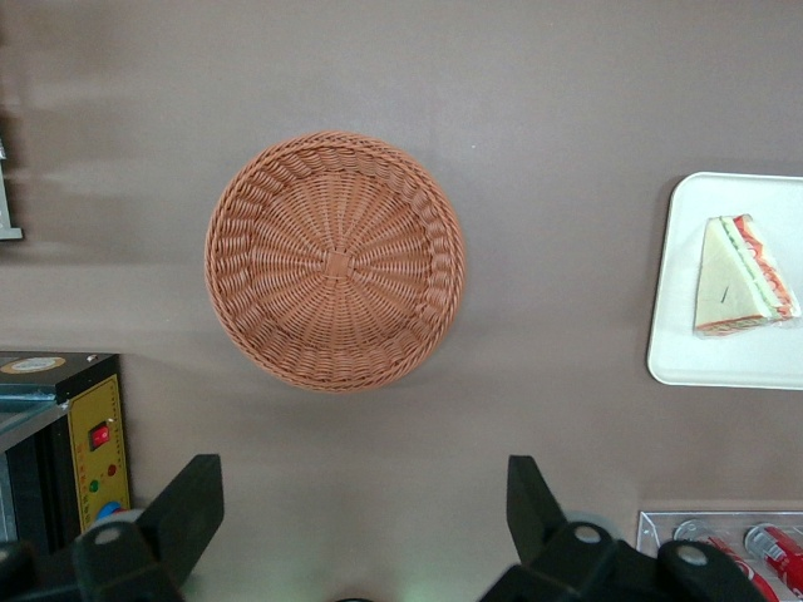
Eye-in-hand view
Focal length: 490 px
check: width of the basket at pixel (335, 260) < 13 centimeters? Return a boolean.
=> False
